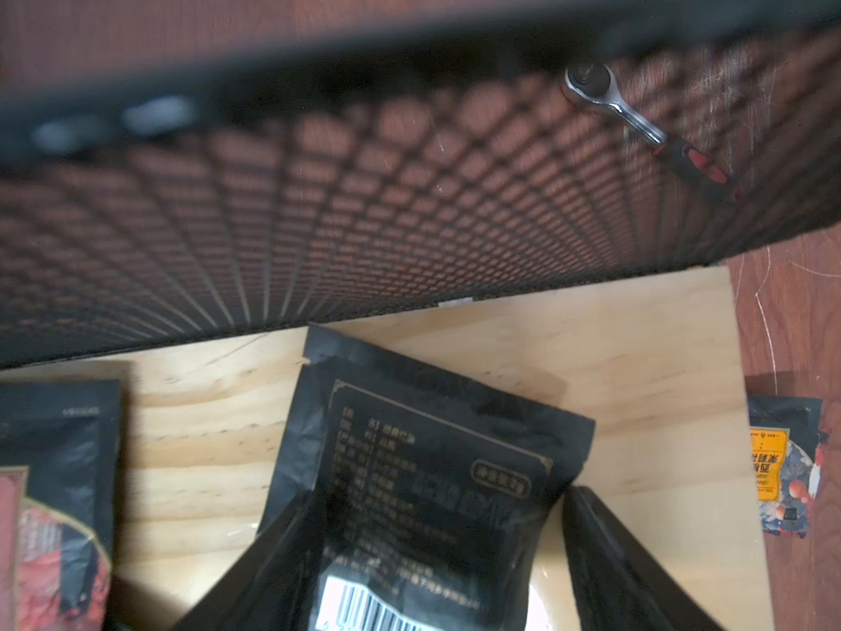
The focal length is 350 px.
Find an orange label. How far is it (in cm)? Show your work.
Position in the image: (769, 441)
Opposite edges: (769, 428), (769, 500)
Size in the image = 500 - 428 = 72 px
Actual size ≈ 5.0 cm
Distance from the camera = focal length * actual size / size in the image = 350 * 5.0 / 72 = 24.3 cm
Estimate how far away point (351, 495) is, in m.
0.091
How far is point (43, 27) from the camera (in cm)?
26.1
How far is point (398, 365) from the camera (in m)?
0.094
